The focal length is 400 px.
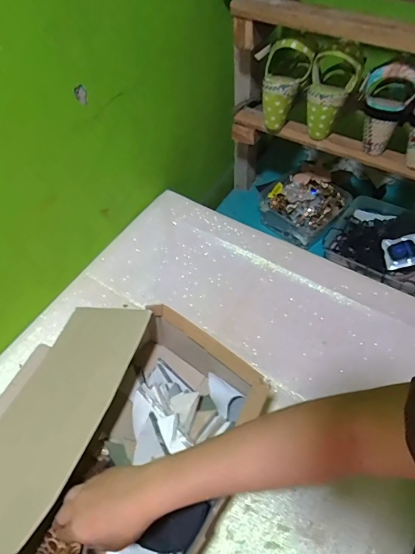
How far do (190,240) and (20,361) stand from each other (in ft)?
1.124

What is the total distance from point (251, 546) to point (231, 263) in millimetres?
411

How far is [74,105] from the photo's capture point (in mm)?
550

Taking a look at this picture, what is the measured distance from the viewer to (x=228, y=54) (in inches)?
30.80

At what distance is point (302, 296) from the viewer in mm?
659

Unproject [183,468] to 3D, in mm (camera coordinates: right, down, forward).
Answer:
(-22, 177, 375)

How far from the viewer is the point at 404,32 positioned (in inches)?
21.58

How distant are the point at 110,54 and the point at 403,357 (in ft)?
1.980

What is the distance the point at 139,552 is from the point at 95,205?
49.3cm

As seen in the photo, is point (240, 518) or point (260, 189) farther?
point (260, 189)

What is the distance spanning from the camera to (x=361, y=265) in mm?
770

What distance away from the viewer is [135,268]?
709 millimetres

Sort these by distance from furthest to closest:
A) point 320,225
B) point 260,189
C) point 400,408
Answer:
point 260,189
point 320,225
point 400,408

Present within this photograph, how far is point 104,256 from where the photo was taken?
72.4cm

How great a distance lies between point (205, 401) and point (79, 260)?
1.070 ft

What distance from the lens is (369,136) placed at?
2.168ft

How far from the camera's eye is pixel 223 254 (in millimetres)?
718

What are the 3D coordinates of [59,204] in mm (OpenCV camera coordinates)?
(-226, -110, 616)

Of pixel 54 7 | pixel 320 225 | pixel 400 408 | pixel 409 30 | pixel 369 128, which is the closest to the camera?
pixel 400 408

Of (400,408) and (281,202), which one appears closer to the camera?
(400,408)

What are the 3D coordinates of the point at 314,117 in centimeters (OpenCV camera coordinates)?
(17.9, -26.6, 67.7)

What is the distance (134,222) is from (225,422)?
1.331 ft

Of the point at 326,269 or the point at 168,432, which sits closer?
the point at 168,432
